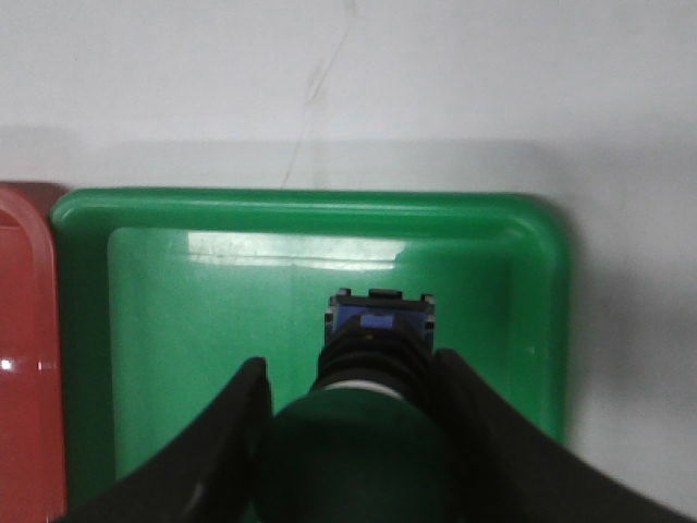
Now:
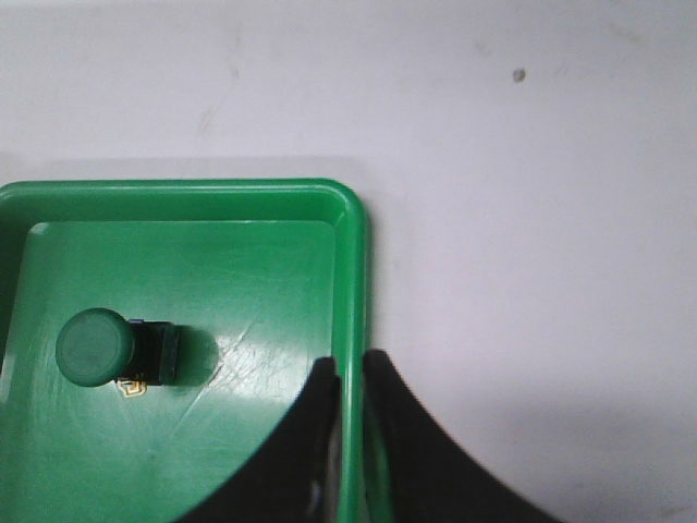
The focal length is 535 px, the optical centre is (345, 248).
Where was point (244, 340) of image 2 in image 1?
hidden
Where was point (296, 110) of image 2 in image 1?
[453, 61]
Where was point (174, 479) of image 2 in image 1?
out of view
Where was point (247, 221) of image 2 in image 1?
[384, 235]
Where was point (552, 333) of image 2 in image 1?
out of view
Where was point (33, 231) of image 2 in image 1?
[113, 237]
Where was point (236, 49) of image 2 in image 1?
out of view
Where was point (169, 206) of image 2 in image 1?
[281, 221]
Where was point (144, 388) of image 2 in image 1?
hidden
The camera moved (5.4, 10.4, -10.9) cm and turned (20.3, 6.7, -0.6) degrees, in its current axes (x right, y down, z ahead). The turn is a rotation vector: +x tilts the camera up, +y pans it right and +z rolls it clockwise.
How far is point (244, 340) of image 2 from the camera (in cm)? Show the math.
Same point in image 1: hidden, so can't triangulate
Estimated depth ≈ 34.0 cm
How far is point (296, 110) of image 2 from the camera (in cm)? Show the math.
Same point in image 1: (453, 61)
Lens distortion: small
Without the rotation = (453, 61) rotated by (-20.3, -6.7, 0.6) degrees = (385, 260)
Disparity in y = 260 - 110 = 150 px
Pixels from centre = 260 - 248 = 12 px
Depth = (focal length · move down - pixels from centre · move ahead) / disparity = (535 · 10.4 - 12 · (-10.9)) / 150 = (5564 - (-130.8)) / 150 = 5694.8 / 150 = 38.0 cm
